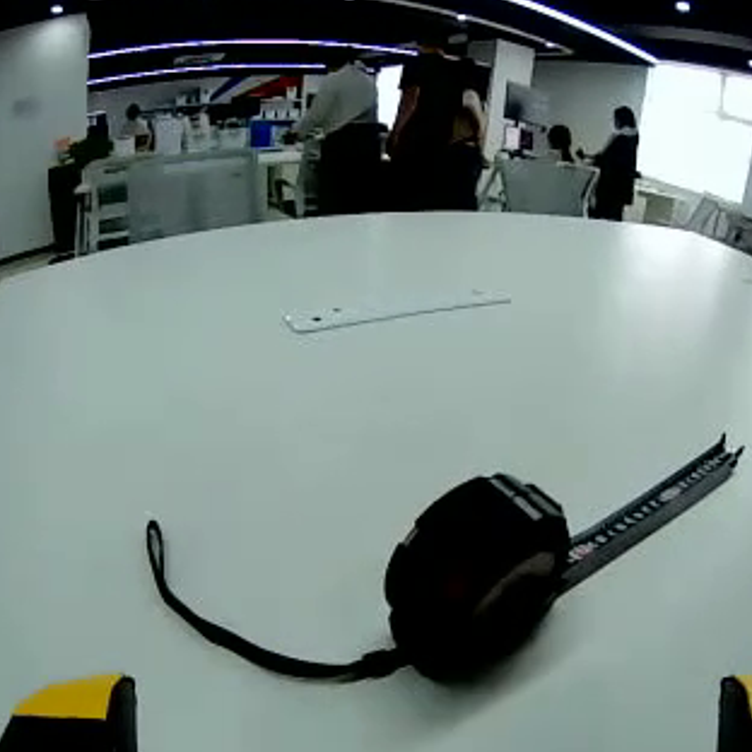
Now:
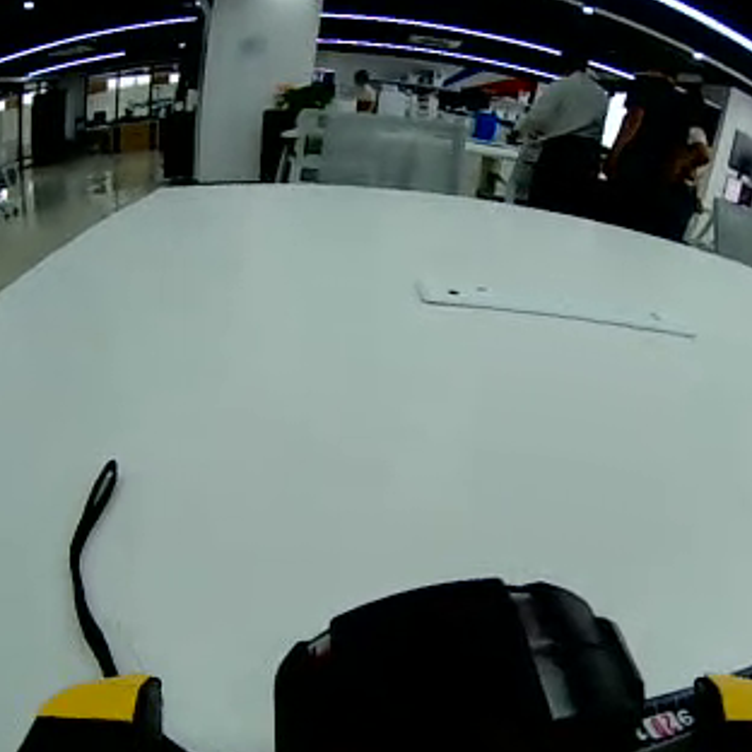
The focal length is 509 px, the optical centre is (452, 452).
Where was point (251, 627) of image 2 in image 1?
[318, 583]
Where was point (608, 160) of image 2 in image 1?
[389, 141]
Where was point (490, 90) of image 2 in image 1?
[258, 94]
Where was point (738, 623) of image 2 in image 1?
[606, 488]
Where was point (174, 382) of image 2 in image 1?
[148, 449]
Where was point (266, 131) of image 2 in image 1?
[53, 191]
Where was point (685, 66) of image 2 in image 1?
[450, 29]
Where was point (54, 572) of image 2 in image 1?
[152, 612]
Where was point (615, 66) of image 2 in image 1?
[378, 43]
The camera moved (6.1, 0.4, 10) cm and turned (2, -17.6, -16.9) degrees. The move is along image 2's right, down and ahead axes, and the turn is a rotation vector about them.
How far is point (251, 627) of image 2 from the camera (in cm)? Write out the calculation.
Same point in image 1: (318, 583)
Lens distortion: too large to triangulate
Depth by eye ≈ 16.2 cm
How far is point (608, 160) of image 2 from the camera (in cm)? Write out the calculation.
Same point in image 1: (389, 141)
Lens distortion: too large to triangulate
Depth by eye ≈ 241.2 cm
